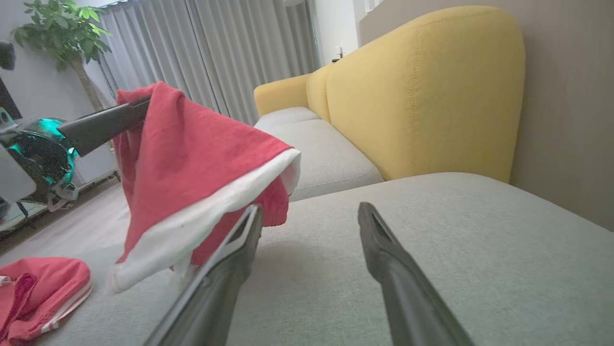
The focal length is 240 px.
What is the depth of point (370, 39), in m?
1.444
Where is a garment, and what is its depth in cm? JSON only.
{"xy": [203, 165], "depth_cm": 19.6}
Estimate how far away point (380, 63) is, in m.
0.640
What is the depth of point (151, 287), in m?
0.302
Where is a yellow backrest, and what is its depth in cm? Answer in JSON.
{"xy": [425, 89], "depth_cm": 52.2}
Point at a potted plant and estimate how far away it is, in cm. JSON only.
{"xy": [60, 32], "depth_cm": 217.1}
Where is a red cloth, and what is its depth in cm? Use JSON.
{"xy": [45, 286], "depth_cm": 30.3}
